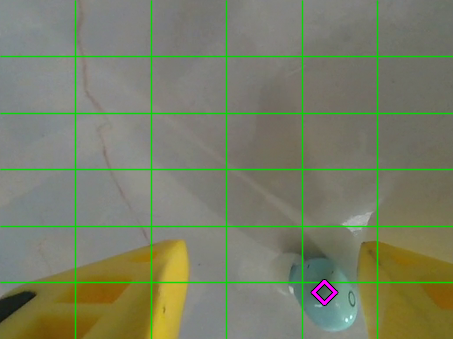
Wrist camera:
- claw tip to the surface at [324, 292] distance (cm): 1.8
